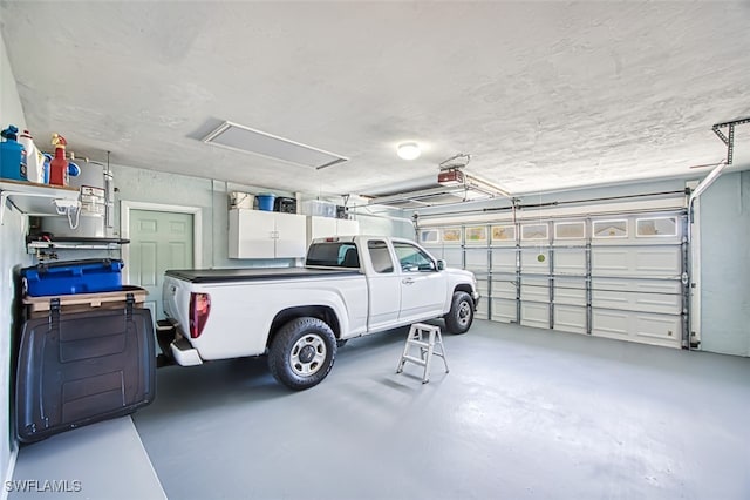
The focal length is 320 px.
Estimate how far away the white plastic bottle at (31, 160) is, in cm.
162.9
